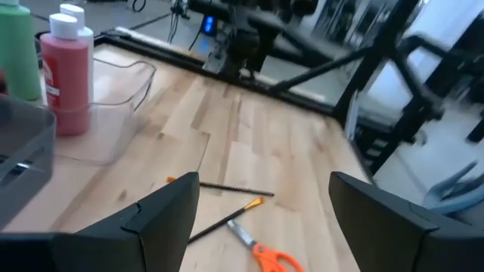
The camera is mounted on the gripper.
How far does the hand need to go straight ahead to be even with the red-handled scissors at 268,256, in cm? 13.9cm
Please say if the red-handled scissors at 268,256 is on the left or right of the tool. Right
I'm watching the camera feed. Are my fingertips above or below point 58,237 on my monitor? Above
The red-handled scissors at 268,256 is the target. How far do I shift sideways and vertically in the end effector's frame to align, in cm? Right: 1.9cm, down: 18.7cm
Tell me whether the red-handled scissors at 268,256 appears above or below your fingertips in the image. Below
